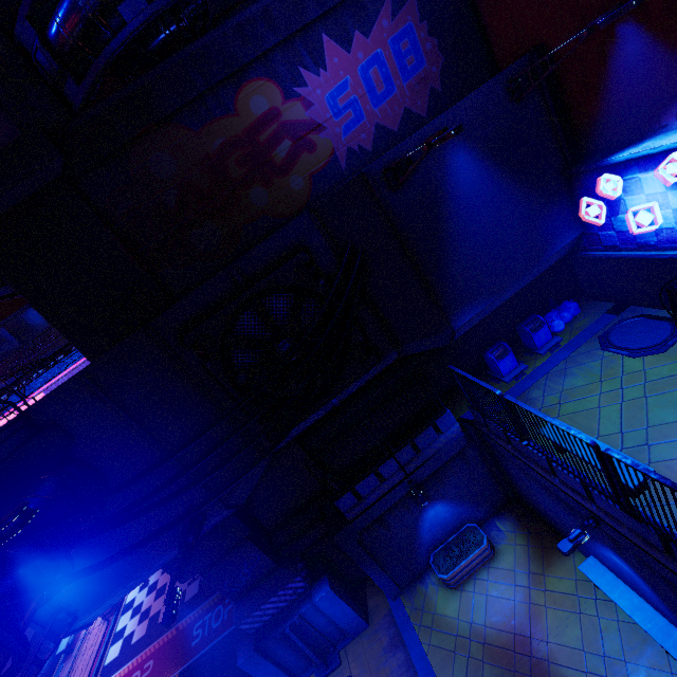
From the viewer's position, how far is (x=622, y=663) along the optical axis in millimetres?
8633

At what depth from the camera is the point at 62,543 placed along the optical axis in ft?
17.5

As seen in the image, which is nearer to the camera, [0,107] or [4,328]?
[0,107]

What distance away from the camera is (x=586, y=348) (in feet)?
39.0

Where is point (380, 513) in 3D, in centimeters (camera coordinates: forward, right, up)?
(1178, 145, -609)

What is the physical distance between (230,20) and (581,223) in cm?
1201

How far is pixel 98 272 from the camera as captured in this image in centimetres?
974

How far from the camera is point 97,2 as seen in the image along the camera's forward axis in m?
8.35

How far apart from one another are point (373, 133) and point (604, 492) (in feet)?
37.7

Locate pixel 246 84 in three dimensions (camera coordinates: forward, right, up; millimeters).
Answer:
(9773, -2642, 7345)

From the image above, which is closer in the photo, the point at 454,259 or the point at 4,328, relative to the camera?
the point at 454,259

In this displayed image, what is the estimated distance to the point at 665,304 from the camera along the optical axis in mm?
11133

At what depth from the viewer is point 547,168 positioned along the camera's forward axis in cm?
1019

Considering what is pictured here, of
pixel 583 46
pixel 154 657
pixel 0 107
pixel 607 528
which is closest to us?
pixel 607 528

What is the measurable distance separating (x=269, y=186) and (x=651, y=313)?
13402 mm

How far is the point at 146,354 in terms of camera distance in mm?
9406

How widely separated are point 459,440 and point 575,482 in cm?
432

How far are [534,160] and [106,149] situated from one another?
1211 centimetres

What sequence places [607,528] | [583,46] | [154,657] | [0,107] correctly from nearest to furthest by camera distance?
[607,528] → [583,46] → [0,107] → [154,657]

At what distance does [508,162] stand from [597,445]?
7.93 metres

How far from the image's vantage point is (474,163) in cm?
955

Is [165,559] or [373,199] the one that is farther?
[165,559]

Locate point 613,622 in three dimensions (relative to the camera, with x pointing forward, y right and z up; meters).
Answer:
(9.30, 7.54, -7.80)
